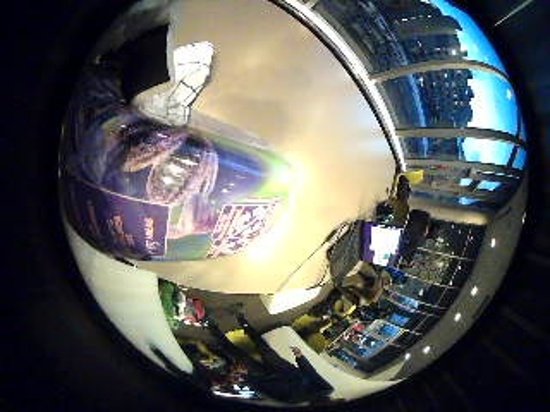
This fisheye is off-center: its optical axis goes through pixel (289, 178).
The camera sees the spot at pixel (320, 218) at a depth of 0.43 meters.
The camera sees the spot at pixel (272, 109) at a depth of 0.30 meters.
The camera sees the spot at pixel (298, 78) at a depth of 0.33 meters.
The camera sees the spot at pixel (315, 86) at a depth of 0.37 meters.
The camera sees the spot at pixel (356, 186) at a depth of 0.54 meters.
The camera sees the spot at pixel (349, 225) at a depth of 0.54 meters.
